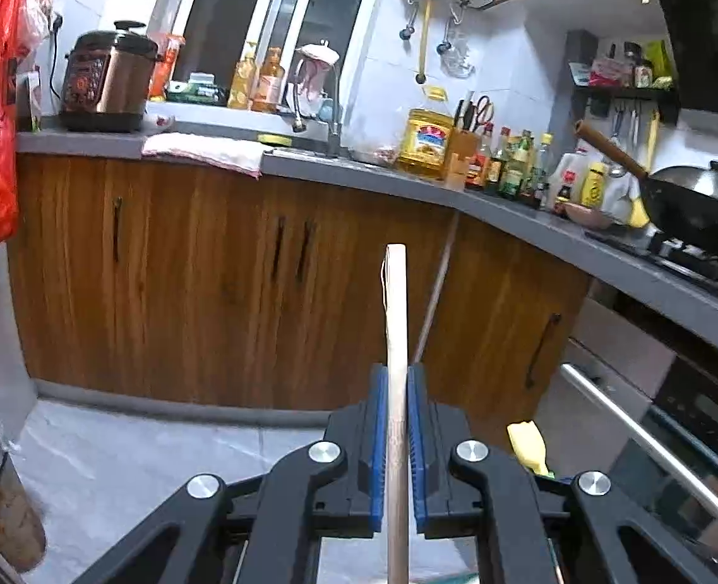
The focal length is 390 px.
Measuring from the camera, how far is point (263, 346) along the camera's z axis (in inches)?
39.03

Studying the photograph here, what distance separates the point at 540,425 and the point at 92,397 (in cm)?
116.7

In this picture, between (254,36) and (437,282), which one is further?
(254,36)

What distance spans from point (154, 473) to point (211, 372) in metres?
0.326

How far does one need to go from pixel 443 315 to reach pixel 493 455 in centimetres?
94.6

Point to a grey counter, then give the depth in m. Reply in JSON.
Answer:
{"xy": [525, 217], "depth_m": 0.684}

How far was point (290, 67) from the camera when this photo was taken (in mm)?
1290

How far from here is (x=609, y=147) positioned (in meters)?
0.531

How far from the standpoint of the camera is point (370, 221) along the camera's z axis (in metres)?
0.927

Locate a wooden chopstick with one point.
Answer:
(396, 311)

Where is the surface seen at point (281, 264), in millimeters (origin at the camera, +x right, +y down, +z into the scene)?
(-184, -65, 916)

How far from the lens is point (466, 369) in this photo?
87.0cm

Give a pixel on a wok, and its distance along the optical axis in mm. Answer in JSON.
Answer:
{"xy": [701, 222], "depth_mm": 498}

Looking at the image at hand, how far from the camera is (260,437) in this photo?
108.4cm

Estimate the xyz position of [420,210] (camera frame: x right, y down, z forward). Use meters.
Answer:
(0.153, -0.204, 0.946)

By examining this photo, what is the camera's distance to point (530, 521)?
0.182 feet

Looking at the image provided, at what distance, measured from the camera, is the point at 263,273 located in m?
0.913

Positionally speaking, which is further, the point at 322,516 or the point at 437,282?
the point at 437,282

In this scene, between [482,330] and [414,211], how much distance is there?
0.337m

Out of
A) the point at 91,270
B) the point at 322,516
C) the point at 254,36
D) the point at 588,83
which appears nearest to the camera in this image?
the point at 322,516
